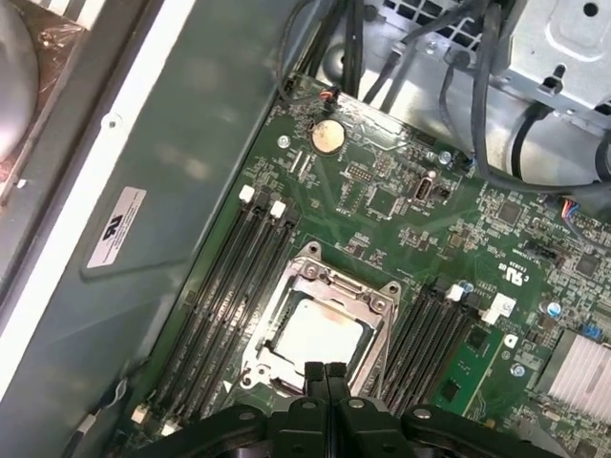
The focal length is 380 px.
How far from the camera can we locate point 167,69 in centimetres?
9.5

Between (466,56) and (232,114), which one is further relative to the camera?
(466,56)

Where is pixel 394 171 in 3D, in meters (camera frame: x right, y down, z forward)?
(0.057, -0.039, 0.236)

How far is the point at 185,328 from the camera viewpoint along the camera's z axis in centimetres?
23.8

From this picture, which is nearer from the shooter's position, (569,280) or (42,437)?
(42,437)

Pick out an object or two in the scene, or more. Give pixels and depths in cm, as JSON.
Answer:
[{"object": "small pale silver-grey square cpu", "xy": [320, 334], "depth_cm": 22.9}]

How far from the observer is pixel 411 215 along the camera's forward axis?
23.6cm

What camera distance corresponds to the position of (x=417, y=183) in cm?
22.6

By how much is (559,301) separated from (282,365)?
178mm

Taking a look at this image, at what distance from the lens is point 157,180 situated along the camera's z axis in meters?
0.140

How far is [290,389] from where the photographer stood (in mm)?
233

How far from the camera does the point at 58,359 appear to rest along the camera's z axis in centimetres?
13.4

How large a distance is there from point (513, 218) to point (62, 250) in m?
0.238

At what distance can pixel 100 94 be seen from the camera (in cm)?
8.9

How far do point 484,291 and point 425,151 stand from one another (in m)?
0.095

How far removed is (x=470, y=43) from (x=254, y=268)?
0.195m

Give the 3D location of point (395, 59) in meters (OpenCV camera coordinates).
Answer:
(0.061, -0.115, 0.250)
